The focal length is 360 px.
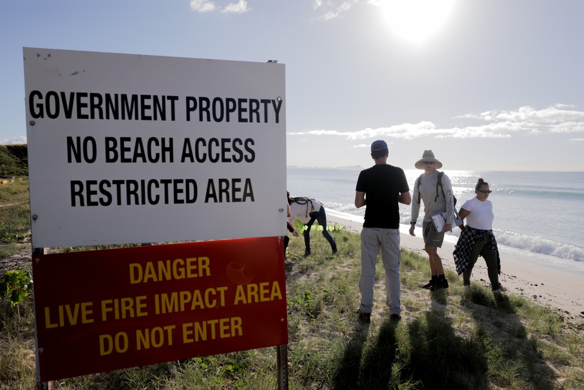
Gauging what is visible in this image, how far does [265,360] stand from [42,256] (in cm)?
203

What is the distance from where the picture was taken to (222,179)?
7.84 ft

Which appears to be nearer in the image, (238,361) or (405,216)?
(238,361)

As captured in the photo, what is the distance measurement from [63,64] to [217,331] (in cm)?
192

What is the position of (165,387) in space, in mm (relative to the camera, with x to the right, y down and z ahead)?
(-969, 1477, 2734)

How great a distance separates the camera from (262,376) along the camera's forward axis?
288 cm

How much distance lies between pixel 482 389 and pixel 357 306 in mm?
1992

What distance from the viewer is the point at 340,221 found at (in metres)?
22.2

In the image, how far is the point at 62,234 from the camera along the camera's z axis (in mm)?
2158

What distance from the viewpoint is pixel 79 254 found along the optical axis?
2.17 m

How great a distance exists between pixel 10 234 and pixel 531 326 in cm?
970

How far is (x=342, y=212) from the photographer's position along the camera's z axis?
29.5m

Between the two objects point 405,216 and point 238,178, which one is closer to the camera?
point 238,178

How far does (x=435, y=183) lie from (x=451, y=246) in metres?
9.18

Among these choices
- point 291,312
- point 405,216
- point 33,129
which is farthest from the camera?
point 405,216

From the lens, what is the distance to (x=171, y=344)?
2299 mm

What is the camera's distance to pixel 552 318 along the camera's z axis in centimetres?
509

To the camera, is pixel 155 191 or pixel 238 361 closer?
pixel 155 191

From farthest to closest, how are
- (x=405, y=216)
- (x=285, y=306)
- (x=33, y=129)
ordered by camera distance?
(x=405, y=216), (x=285, y=306), (x=33, y=129)

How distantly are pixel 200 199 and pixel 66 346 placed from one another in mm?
1181

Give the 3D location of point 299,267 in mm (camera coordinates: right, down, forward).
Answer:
(151, 1389, 6844)

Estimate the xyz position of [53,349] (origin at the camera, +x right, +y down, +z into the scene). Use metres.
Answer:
(-1.42, 0.92, 2.13)

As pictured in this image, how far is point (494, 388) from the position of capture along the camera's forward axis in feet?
9.95
